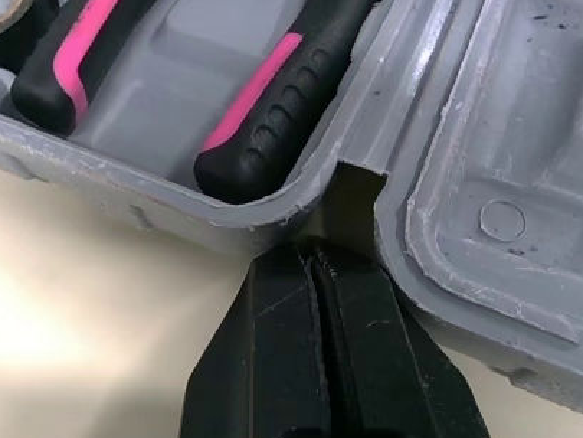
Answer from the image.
The pliers located at <279, 110> lies at roughly 9.3cm from the camera.
The depth of point <552, 352> is 7.4cm.
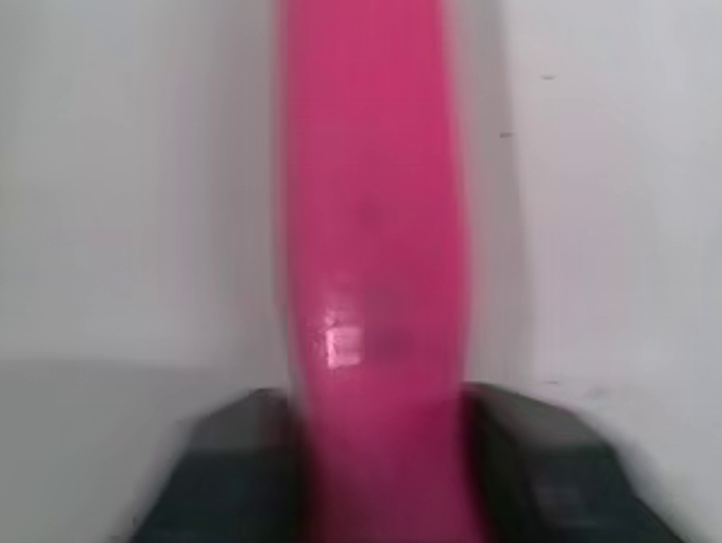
Point <119, 158> lies at roughly 12.0cm from the camera.
The depth of point <208, 261> is 11.5cm.
